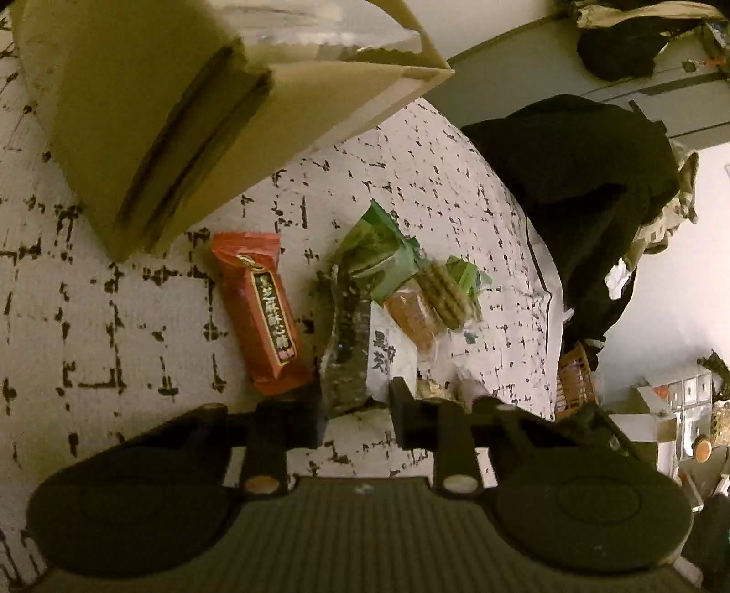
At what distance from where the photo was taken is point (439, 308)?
0.201 m

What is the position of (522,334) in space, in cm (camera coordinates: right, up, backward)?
(19.6, -3.6, -37.9)

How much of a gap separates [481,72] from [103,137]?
4.653 feet

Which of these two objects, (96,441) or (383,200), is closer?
(96,441)

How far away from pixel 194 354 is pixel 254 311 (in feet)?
0.091

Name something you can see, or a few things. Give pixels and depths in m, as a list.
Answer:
- stiff cardboard box [173, 118]: 0.045 m
- green packet [378, 259]: 0.159 m
- glossy red bar wrapper [258, 314]: 0.121 m
- dark crinkly packet [344, 347]: 0.135 m
- bed [91, 328]: 0.083 m

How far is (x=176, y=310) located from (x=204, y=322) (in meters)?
0.012

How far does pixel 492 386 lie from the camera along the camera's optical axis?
29.1cm

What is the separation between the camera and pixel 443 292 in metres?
0.202

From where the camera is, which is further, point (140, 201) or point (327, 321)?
point (327, 321)

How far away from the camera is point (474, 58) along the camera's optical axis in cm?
105.8

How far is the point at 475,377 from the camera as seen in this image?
10.64 inches

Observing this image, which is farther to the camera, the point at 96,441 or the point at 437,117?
the point at 437,117

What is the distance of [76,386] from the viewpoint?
0.073m

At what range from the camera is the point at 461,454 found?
70 millimetres

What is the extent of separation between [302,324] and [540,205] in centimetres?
50.7

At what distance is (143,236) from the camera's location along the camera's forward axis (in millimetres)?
78

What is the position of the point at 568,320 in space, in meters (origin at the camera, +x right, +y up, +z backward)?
(0.430, -0.034, -0.613)
